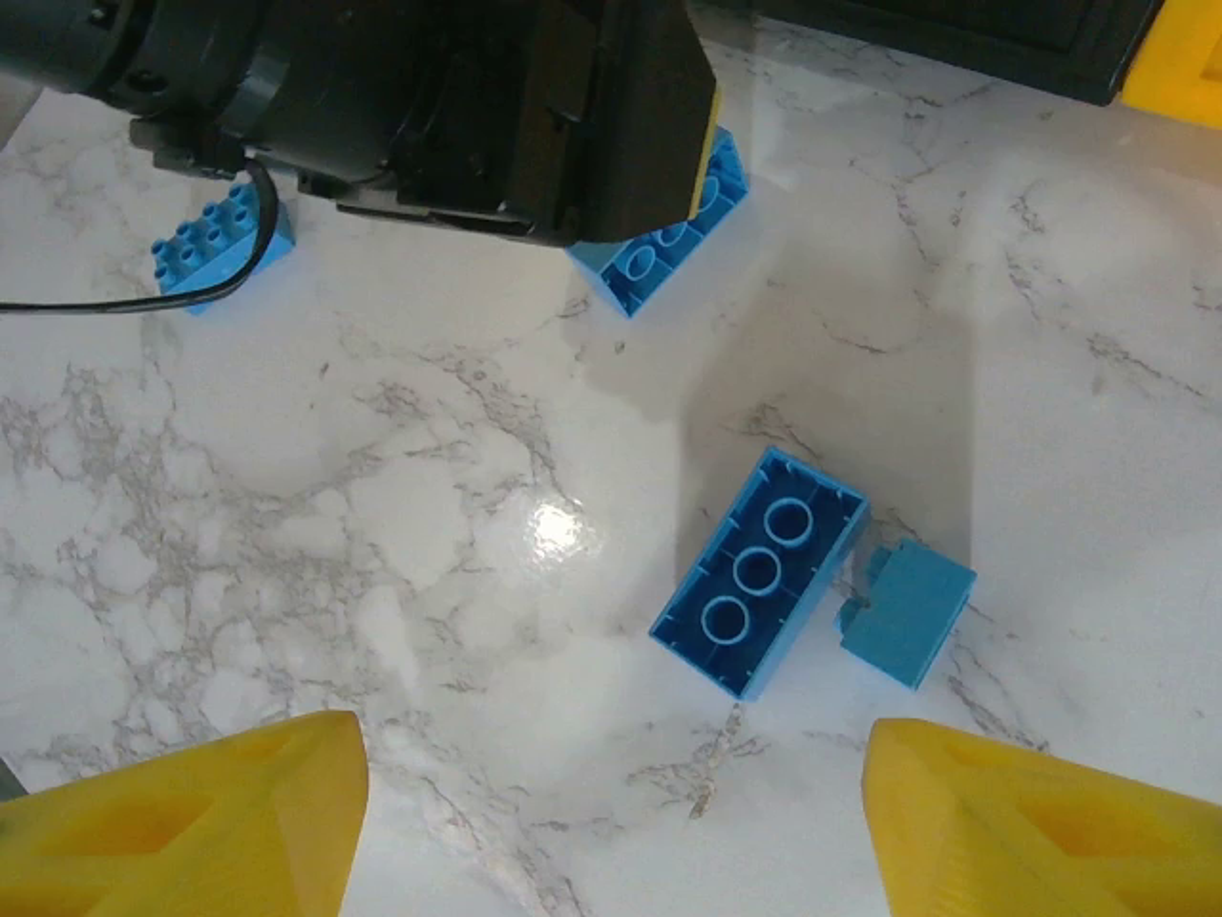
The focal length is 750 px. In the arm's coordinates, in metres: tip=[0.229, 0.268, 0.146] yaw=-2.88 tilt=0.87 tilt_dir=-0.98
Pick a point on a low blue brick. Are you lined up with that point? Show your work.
Low blue brick: at (898, 629)
Going straight down, the gripper lands at: (789, 759)
Error right in the image ≈ 0.032 m
Error up in the image ≈ 0.029 m
Image right, in the arm's axes = (cos(yaw), sin(yaw)) = (cos(-2.88), sin(-2.88)) = (-0.966, -0.259)
Image up, in the arm's axes = (-sin(yaw), cos(yaw)) = (0.259, -0.966)
Move = error right × image right + error up × image up = 0.032 × (-0.966, -0.259) + 0.029 × (0.259, -0.966) = (-0.023, -0.036) m
New position = tip + move = (0.229, 0.268) + (-0.023, -0.036) = (0.206, 0.232) m
Distance to move = √((-0.023)² + (-0.036)²) = 0.043 m
Lined up (within 0.02 m)? 0.043 ≥ 0.02, so no
